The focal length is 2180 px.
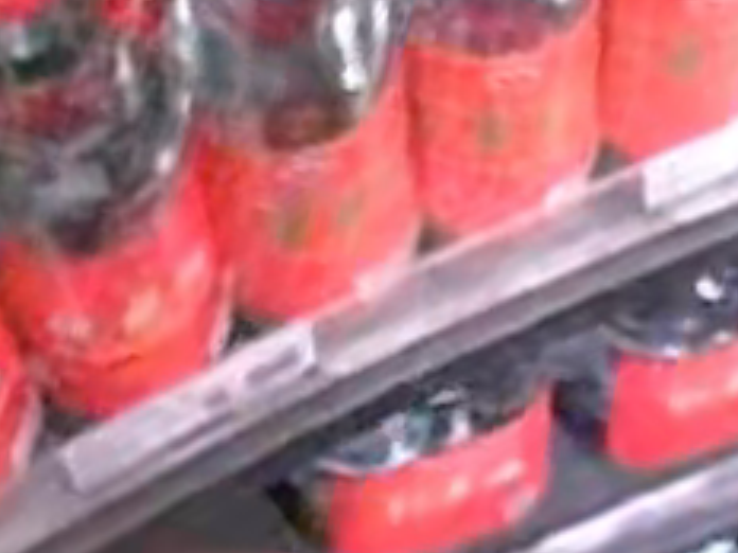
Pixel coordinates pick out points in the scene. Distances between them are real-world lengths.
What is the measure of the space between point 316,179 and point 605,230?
12.8 centimetres

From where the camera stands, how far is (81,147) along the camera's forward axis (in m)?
0.639

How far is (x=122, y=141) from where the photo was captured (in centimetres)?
64.6

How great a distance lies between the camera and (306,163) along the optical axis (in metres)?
0.683

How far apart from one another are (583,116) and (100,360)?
17.6 centimetres

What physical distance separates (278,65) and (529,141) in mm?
107

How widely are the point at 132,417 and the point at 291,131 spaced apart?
116 millimetres

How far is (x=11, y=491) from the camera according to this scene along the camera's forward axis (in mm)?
721

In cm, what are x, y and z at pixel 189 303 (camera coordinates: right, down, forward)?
(-5.6, 0.8, 70.1)

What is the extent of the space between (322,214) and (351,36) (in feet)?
0.237

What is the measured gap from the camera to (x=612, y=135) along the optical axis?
73.7cm

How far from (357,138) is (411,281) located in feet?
0.245

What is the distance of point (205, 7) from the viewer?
624mm

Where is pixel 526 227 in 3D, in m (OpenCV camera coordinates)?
(0.054, -0.017, 0.747)

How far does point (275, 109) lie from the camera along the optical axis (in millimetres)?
662

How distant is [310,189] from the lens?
691mm

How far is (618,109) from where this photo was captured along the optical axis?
729 mm

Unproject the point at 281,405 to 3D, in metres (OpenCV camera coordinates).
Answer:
(-0.029, 0.043, 0.746)
